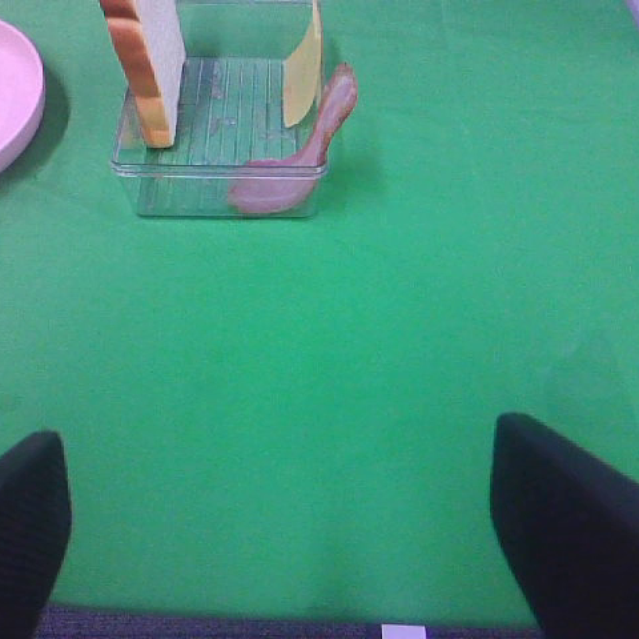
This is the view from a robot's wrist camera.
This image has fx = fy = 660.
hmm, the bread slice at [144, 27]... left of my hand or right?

Left, that's it.

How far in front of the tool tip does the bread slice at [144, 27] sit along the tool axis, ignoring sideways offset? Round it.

The bread slice at [144, 27]: 13 inches.

